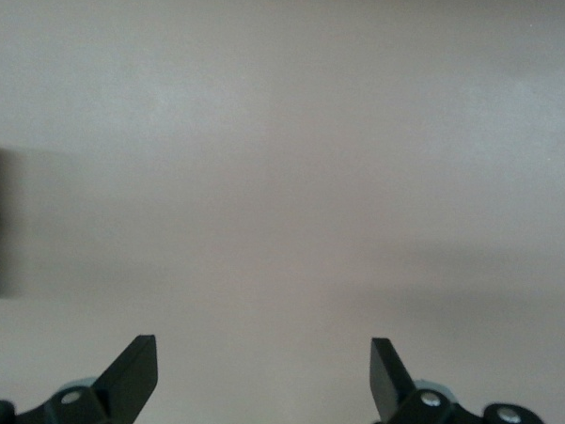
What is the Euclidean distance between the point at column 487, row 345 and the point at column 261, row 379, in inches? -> 14.8 inches.
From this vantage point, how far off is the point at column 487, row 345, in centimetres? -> 57.6 centimetres.
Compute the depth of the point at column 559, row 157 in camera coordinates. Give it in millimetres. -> 528 millimetres.
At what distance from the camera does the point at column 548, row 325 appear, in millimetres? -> 565 millimetres.
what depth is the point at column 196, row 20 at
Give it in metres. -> 0.540 metres.
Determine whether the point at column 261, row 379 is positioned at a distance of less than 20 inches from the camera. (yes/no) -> No.
